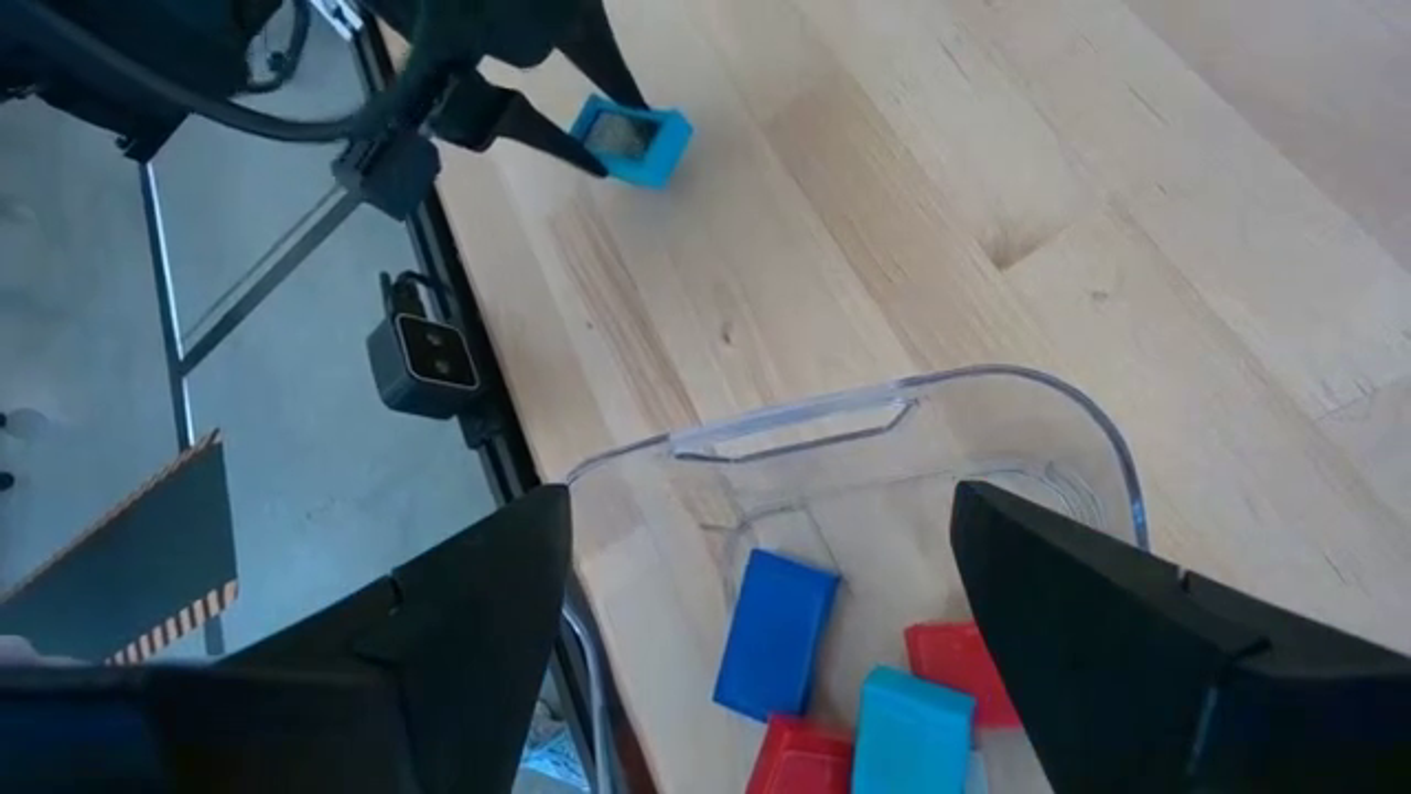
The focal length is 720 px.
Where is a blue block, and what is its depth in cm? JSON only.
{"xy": [785, 592], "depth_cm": 28.0}
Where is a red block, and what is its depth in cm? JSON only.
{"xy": [805, 753], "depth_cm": 25.0}
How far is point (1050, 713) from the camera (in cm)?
8.2
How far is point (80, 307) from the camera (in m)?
2.589
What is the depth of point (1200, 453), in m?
0.238
